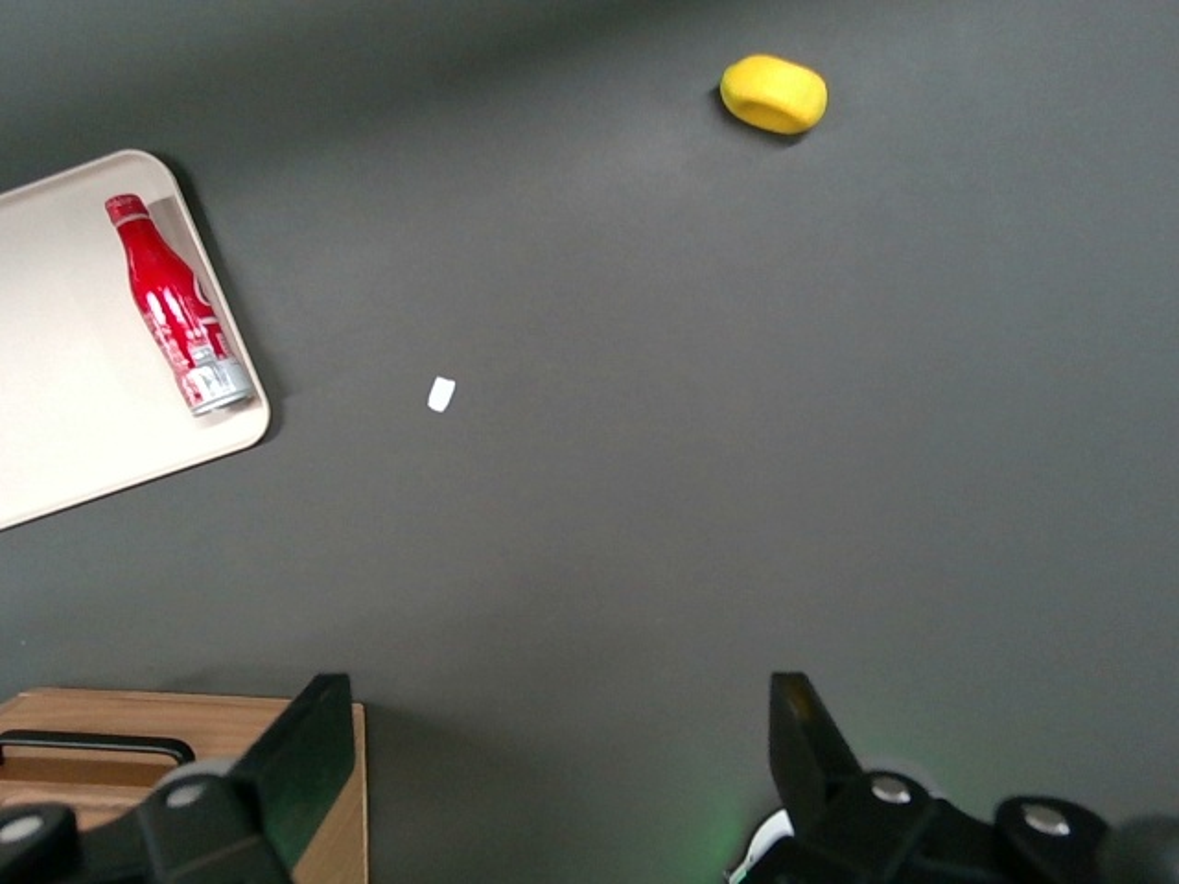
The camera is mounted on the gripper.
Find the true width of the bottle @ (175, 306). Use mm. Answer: 51 mm wide.
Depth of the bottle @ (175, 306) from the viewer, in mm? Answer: Roughly 586 mm from the viewpoint.
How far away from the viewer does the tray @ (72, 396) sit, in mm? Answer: Looks like 642 mm.
